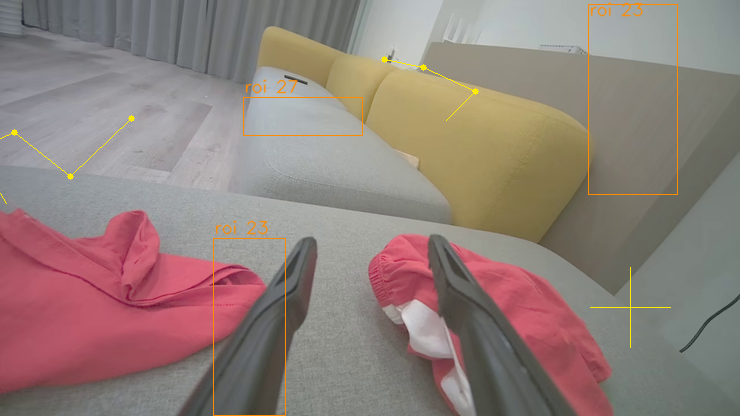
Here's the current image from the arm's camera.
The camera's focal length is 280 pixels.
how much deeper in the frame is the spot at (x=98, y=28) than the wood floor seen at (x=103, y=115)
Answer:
126.1 centimetres
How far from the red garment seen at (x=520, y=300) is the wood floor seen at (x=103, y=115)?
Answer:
187.6 centimetres
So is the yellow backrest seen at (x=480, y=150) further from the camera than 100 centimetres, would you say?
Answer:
no
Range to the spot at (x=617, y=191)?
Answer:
77.4 centimetres
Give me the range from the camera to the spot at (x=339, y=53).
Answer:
263.6 centimetres
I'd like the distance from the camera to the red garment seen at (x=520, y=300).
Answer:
27.6 centimetres
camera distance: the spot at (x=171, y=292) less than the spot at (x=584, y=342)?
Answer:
yes
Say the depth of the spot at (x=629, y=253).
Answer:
81.2 centimetres
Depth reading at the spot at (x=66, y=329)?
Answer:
15.1 centimetres
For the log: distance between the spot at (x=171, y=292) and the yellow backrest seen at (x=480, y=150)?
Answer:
84.3 centimetres
